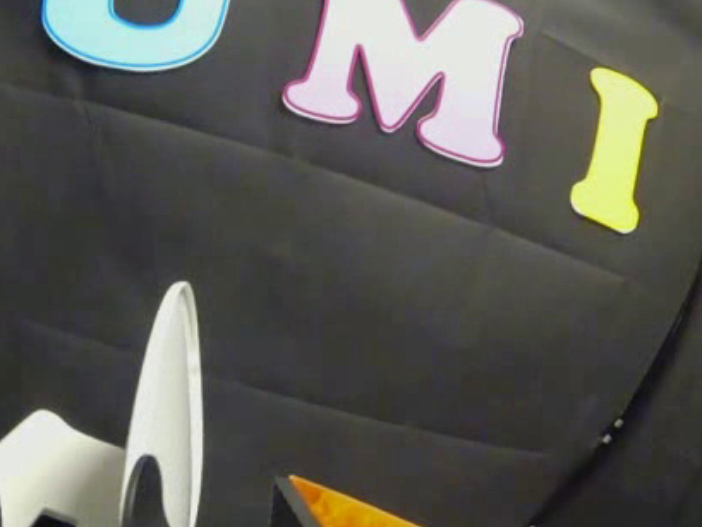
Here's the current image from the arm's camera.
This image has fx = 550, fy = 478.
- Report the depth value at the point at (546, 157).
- around 94.5 centimetres
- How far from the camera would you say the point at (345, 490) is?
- around 103.1 centimetres
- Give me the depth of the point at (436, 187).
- around 91.6 centimetres
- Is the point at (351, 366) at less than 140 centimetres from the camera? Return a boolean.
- true
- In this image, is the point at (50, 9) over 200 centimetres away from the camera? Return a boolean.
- false
